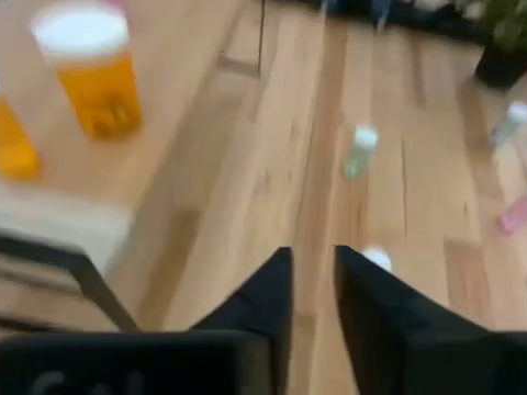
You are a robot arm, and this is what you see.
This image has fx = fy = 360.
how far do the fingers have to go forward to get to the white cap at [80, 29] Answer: 4.3 in.
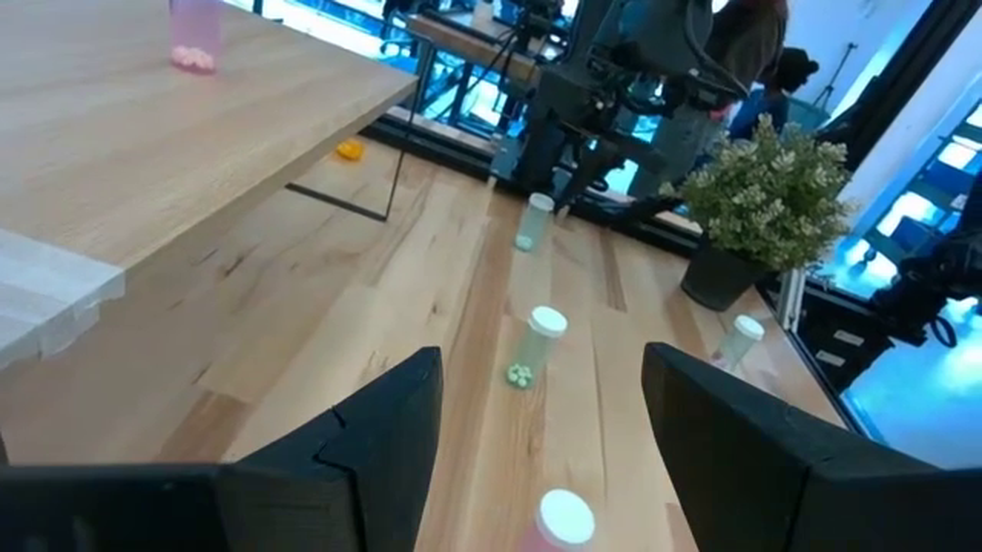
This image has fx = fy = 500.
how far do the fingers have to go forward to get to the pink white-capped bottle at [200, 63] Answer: 7.6 in.
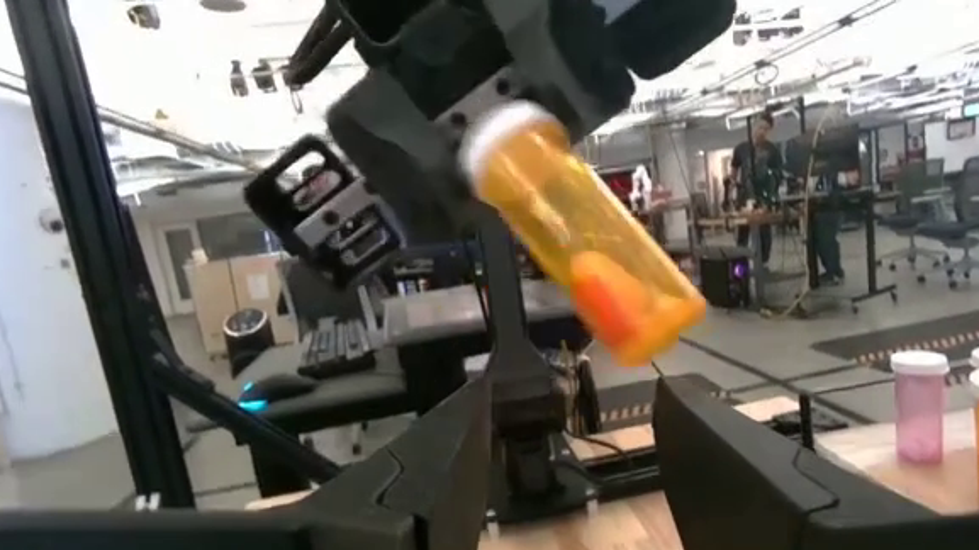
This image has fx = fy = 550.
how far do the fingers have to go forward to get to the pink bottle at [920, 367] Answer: 7.2 in.
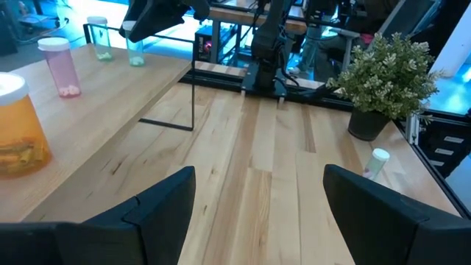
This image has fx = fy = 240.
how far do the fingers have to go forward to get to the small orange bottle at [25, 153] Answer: 2.4 in.
